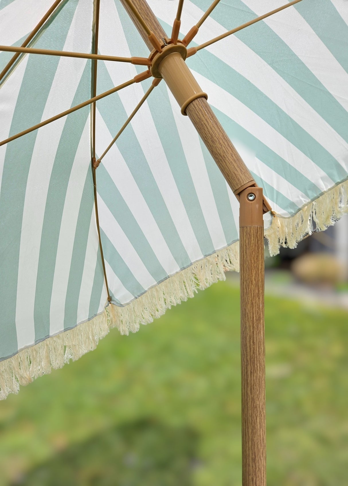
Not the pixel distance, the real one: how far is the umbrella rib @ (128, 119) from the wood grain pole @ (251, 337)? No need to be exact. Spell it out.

Four hundred seventy-four millimetres.

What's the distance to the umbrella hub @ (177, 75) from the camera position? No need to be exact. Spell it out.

Seven hundred eighty-one millimetres.

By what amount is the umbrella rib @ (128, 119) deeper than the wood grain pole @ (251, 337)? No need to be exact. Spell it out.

Two hundred eighty-four millimetres.

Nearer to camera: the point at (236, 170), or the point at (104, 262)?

The point at (236, 170).

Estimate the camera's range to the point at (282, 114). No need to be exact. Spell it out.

One thousand one hundred six millimetres.

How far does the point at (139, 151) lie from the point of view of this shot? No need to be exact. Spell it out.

One thousand one hundred thirty-nine millimetres.

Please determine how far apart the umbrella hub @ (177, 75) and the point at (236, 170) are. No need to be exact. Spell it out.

One hundred fifty-four millimetres.

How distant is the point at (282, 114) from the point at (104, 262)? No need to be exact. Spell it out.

Four hundred fifty-two millimetres.

